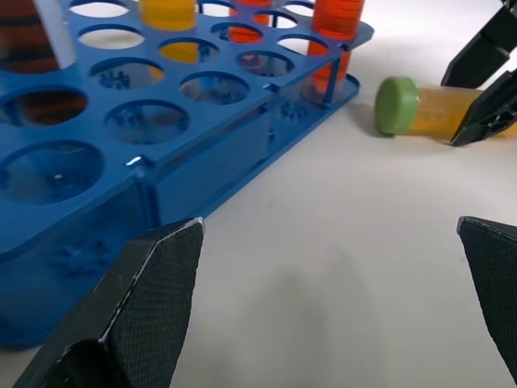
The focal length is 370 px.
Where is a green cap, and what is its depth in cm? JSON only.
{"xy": [397, 98], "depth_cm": 21.2}
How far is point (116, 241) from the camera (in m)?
0.14
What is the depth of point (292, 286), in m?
0.14
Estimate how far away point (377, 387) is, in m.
0.12
